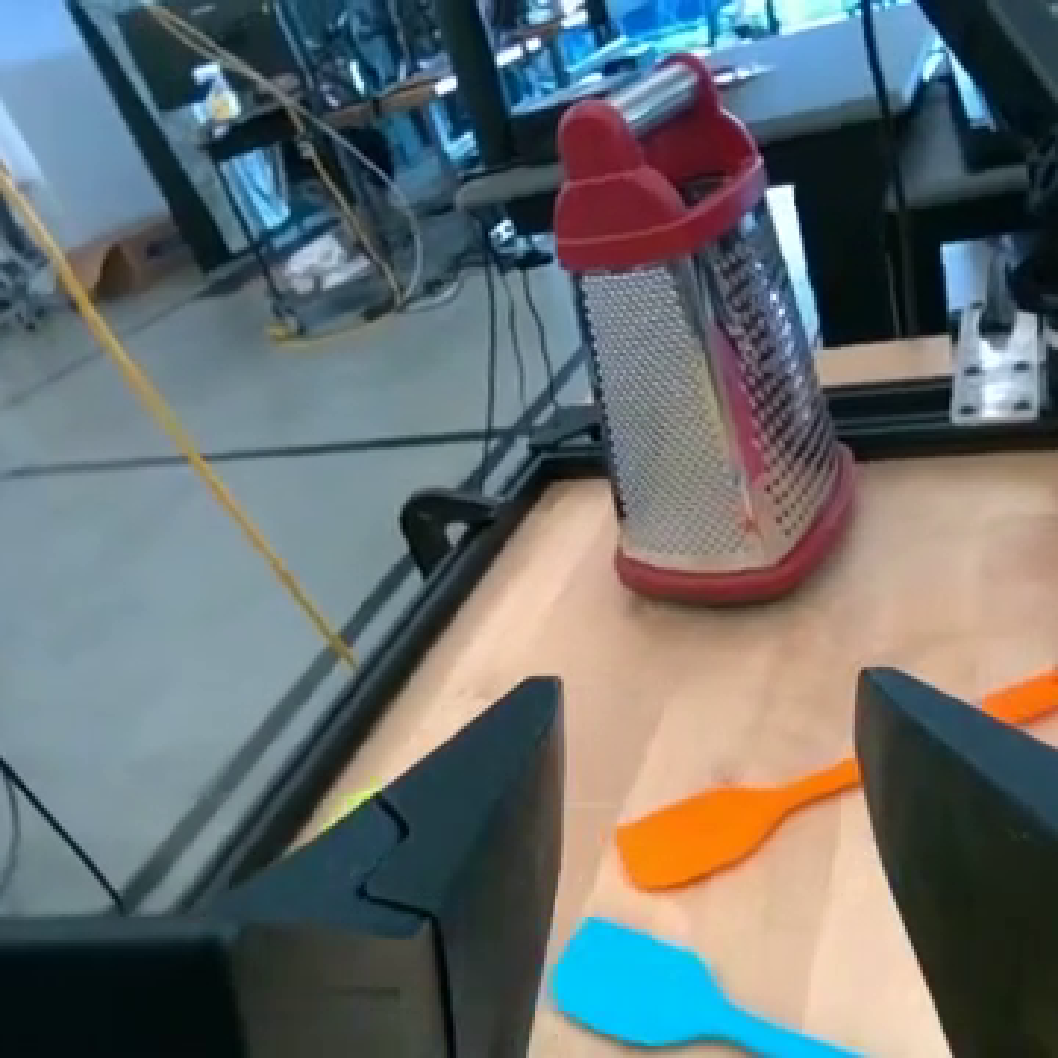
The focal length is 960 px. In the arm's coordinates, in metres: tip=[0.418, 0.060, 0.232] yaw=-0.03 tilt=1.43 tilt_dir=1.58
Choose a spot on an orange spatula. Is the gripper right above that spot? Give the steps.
Orange spatula: pixel (700, 836)
Where the gripper would land: below the picture
Error right in the picture ≈ -0.031 m
Error up in the picture ≈ 0.197 m
Picture right, in the arm's axes = (cos(yaw), sin(yaw)) = (cos(-0.03), sin(-0.03)) = (1.000, -0.030)
Picture up, in the arm's axes = (-sin(yaw), cos(yaw)) = (0.030, 1.000)
Move = error right × picture right + error up × picture up = -0.031 × (1.000, -0.030) + 0.197 × (0.030, 1.000) = (-0.025, 0.198) m
Goal = tip + move = (0.418, 0.060) + (-0.025, 0.198) = (0.393, 0.258) m
Distance to move = √((-0.025)² + 0.198²) = 0.200 m
Lined up (within 0.02 m)? 0.200 ≥ 0.02, so no
